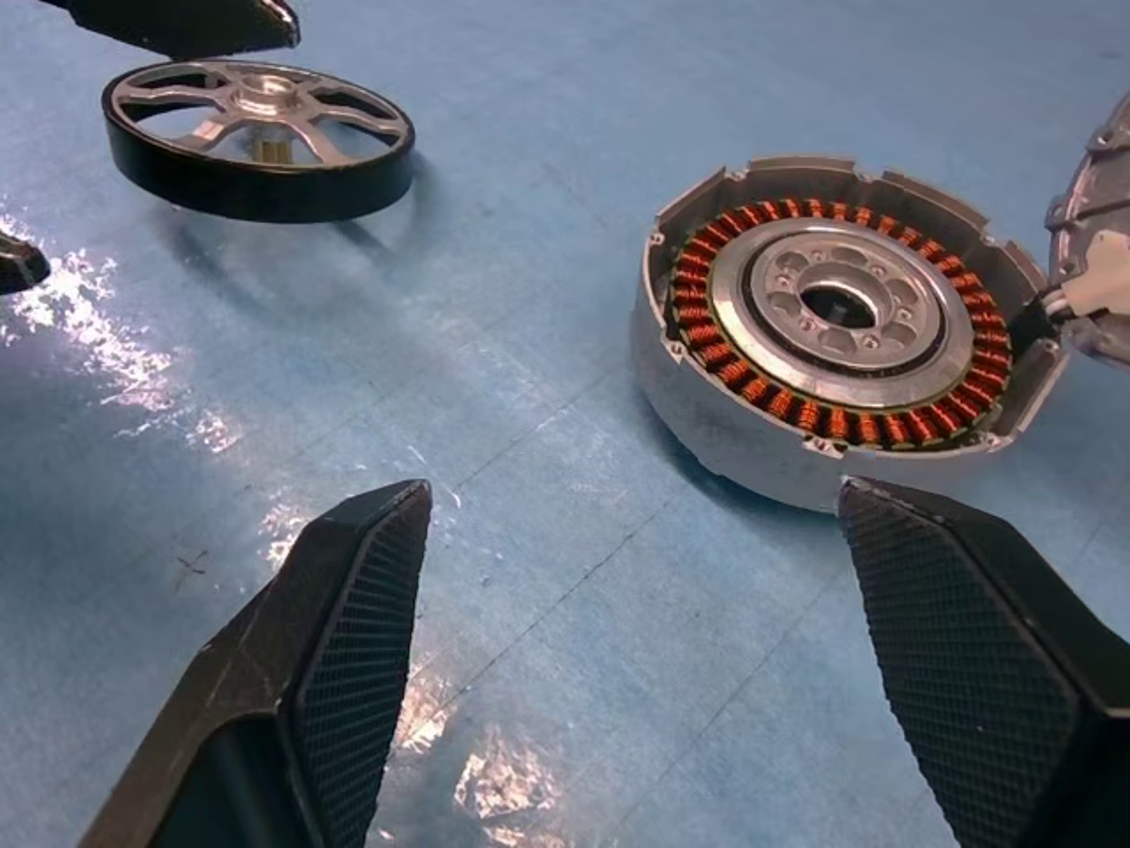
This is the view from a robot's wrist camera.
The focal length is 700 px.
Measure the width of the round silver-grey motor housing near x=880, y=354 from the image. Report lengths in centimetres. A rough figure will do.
9 cm
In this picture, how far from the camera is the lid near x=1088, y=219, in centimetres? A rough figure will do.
16 cm
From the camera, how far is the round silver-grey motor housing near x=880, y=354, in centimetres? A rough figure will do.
15 cm
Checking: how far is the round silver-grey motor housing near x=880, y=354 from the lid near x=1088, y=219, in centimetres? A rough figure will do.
6 cm
